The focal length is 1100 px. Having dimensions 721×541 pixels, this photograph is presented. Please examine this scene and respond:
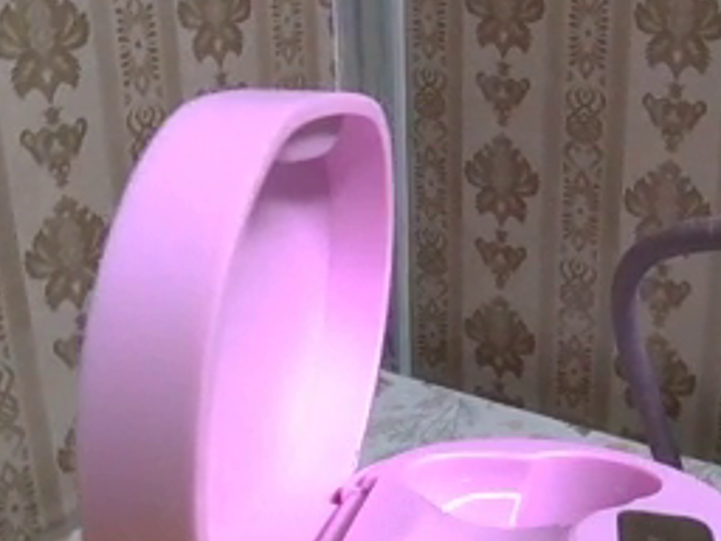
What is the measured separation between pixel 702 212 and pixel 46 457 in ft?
1.56

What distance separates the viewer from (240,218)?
0.217ft

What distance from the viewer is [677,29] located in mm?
741

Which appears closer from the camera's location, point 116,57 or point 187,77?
point 116,57

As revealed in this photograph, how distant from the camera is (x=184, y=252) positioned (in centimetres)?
6.5

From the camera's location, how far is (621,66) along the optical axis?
775mm

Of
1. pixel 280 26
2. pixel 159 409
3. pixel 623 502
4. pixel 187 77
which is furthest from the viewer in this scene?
pixel 280 26

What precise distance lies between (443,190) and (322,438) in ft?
2.66

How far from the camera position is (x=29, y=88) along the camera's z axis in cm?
67.9

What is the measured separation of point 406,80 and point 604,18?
18.5 centimetres

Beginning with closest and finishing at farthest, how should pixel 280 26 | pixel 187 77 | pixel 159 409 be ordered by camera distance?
pixel 159 409 → pixel 187 77 → pixel 280 26

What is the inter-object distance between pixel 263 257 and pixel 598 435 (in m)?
0.73

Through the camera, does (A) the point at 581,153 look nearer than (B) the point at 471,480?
No

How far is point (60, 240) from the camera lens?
0.72 metres

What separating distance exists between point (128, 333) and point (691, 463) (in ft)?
2.43

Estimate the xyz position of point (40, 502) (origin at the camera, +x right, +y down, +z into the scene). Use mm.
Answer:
(-205, 152, 743)

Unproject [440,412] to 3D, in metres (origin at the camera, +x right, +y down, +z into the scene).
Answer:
(0.063, 0.109, 0.837)

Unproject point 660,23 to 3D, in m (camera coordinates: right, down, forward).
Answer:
(0.209, -0.171, 0.748)

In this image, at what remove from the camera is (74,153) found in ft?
2.34

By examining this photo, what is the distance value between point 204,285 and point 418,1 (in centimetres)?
83.4

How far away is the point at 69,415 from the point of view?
748 mm

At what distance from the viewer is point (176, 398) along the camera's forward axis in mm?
64

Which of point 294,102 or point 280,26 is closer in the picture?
point 294,102
